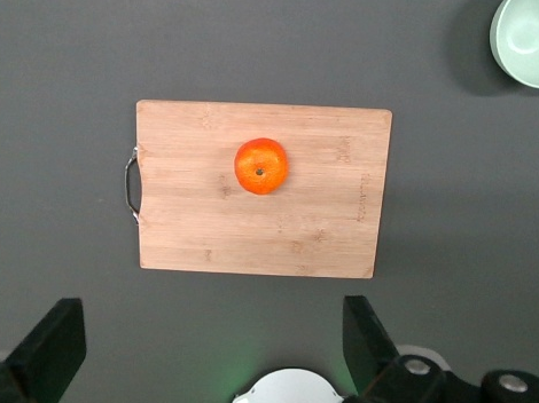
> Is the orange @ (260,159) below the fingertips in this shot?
No.
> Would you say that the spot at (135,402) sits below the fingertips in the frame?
Yes.
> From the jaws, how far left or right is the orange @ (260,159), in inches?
Should be 1.2 in right.
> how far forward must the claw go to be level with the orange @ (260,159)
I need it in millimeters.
Still 371 mm.
